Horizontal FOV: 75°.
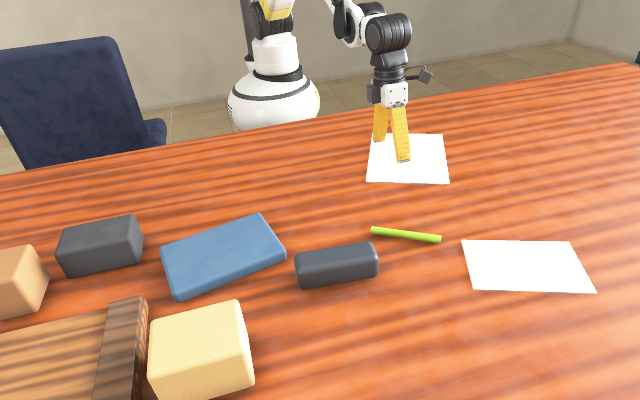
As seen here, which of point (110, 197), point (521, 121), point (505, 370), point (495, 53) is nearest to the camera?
point (505, 370)

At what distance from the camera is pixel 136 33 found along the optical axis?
3.155 metres

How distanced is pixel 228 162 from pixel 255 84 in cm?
39.8

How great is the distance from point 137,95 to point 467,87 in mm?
2705

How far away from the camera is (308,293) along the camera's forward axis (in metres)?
0.743

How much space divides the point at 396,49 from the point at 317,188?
14.32 inches

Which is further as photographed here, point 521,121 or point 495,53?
point 495,53

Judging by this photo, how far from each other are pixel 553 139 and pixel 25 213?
4.507 ft

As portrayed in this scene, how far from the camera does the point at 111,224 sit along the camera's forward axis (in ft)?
2.746

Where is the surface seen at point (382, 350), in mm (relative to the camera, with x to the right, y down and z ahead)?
(96, 231, 639)

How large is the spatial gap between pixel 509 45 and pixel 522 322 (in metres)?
4.122

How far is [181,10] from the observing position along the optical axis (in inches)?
124.12

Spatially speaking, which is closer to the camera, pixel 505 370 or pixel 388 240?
pixel 505 370

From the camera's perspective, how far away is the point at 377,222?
0.893 metres

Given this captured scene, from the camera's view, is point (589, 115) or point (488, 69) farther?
point (488, 69)

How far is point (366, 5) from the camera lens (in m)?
0.884

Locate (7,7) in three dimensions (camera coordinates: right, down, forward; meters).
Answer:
(-2.149, -1.324, 2.859)

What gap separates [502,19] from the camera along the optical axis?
3.910 meters

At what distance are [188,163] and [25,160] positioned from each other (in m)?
0.895

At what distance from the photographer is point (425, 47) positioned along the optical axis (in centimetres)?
385.4

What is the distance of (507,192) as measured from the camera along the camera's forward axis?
3.107 ft

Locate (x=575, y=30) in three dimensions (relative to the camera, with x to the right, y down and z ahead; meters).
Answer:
(2.540, -1.685, 4.131)

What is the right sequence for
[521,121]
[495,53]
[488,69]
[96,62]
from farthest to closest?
[495,53] > [488,69] > [96,62] > [521,121]
